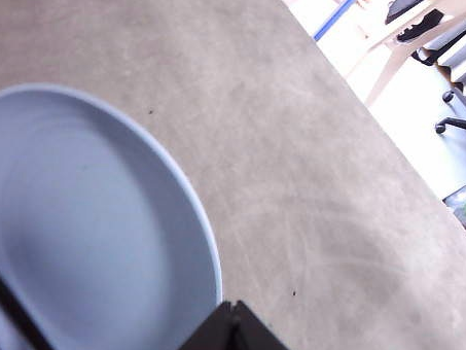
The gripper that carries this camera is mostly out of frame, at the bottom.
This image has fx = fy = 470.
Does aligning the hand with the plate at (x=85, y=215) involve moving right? no
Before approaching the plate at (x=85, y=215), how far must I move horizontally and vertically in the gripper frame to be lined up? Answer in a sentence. It's 89 mm to the left and 25 mm down in the gripper's frame.
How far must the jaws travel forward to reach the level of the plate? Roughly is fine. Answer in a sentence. The forward offset of the plate from the gripper's fingertips along the gripper's pointing direction is 162 mm.
